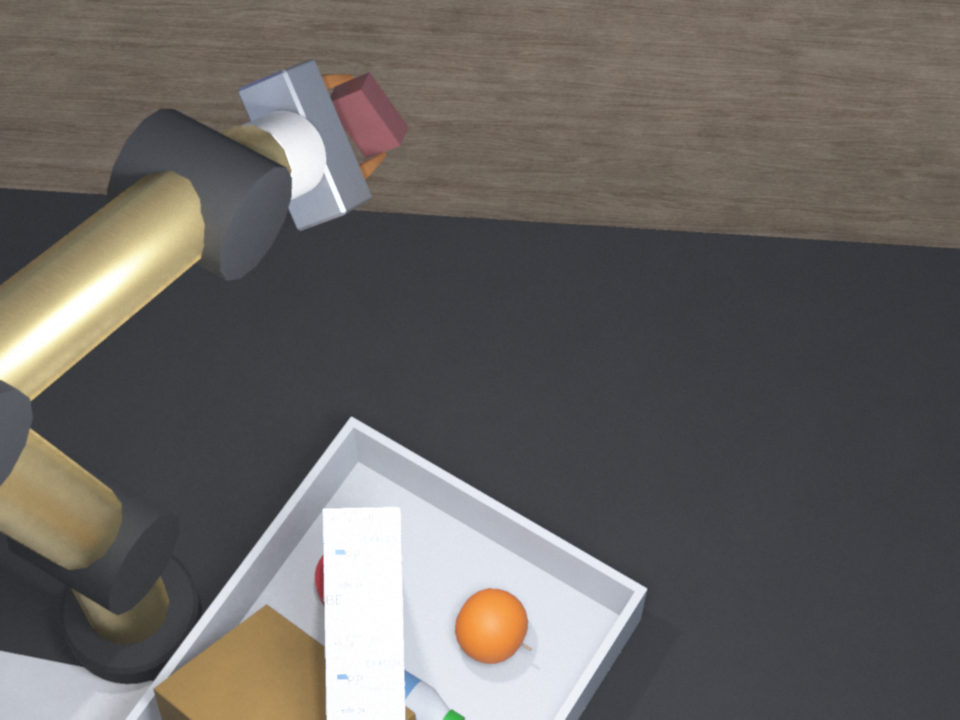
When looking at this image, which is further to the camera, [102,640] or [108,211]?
[102,640]

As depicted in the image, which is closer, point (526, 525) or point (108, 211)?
point (108, 211)

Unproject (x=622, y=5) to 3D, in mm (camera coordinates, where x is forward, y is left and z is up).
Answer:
(2721, -208, 518)

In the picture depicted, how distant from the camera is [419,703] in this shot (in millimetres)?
1544

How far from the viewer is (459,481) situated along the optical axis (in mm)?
1608

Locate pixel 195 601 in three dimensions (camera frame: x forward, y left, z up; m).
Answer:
(1.601, 0.244, -0.207)

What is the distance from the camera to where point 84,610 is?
5.064 feet

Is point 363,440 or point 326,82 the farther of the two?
point 363,440

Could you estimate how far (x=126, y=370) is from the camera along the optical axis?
1.745 metres

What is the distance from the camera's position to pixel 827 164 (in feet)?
8.496

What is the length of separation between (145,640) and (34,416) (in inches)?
10.45

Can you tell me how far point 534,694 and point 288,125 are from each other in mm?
535

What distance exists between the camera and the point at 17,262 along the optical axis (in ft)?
5.907

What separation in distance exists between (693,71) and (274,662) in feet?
4.672

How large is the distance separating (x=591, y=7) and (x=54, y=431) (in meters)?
1.285

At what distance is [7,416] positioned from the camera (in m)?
1.123

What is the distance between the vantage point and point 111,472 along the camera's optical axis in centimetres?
169.6

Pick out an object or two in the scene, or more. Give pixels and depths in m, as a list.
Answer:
- block (368, 115): 1.532 m
